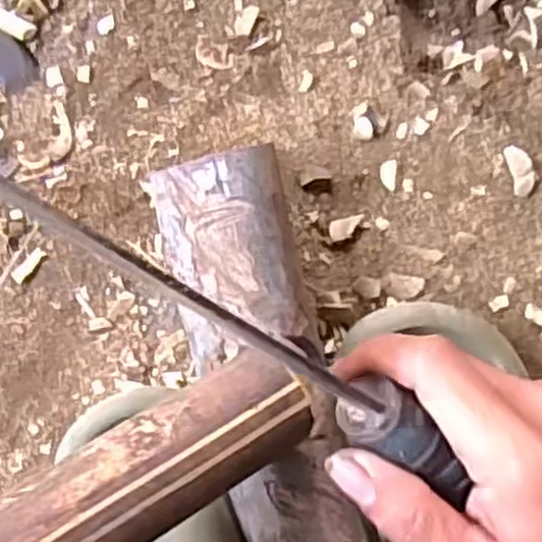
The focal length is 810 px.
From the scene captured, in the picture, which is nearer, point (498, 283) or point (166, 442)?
point (166, 442)

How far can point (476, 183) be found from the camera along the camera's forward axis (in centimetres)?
49.7

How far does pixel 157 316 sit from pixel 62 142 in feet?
0.40

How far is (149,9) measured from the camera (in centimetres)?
47.2

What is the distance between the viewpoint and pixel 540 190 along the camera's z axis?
500 mm

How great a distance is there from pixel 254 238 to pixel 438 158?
133 mm

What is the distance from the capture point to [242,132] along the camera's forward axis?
1.590 ft

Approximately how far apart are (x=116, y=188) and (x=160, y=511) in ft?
0.68

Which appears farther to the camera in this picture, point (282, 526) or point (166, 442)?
point (282, 526)

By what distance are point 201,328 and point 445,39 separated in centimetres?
22.2

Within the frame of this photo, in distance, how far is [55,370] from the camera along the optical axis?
492 millimetres

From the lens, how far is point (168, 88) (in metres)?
0.48

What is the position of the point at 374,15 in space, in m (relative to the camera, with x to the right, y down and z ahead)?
(0.057, -0.145, 0.481)

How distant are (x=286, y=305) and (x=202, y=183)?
0.08 metres

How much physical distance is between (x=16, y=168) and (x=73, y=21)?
0.09 m

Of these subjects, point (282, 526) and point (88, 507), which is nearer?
point (88, 507)

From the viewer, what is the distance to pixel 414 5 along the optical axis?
49.8 cm

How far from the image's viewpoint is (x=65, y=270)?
1.591 ft

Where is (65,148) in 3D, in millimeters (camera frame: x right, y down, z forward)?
(-125, -74, 480)

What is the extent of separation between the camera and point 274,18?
0.47 meters

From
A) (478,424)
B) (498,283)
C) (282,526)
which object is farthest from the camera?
(498,283)

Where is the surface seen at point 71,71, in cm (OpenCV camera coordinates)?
(-12.0, -11.9, 47.7)

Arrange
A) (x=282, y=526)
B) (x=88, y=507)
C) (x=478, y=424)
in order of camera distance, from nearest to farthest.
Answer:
(x=478, y=424)
(x=88, y=507)
(x=282, y=526)
